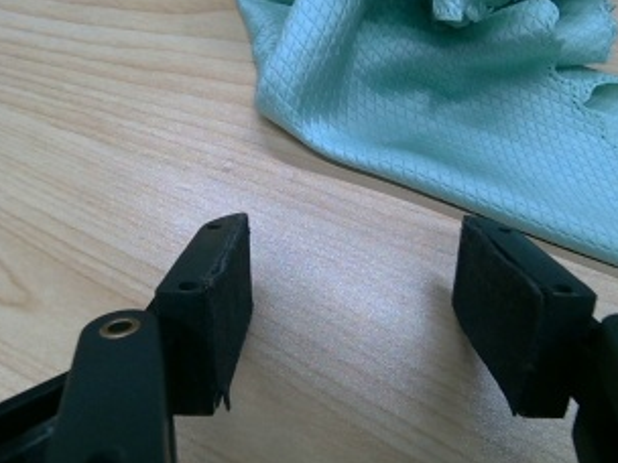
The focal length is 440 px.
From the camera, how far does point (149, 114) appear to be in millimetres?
140

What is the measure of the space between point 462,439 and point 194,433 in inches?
2.24

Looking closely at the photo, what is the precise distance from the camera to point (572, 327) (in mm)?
65

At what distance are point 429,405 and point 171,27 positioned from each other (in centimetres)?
15.2

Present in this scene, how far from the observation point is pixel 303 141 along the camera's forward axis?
12.8cm

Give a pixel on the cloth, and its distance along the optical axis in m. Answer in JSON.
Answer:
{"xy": [499, 114], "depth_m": 0.133}

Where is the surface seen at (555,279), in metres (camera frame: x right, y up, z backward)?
(0.039, -0.007, -0.068)

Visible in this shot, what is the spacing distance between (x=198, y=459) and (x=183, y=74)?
118 mm

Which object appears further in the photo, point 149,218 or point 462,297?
point 149,218

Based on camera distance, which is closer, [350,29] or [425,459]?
[425,459]

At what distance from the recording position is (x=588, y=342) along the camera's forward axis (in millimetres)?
65

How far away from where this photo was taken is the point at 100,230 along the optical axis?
11.9cm

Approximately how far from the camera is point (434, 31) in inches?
5.11

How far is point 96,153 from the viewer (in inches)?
5.23

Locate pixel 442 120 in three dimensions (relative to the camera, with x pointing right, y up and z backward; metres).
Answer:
(0.040, 0.034, -0.133)

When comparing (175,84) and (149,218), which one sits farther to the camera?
(175,84)

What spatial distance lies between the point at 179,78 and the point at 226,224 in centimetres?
8.2

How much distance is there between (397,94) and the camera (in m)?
0.13
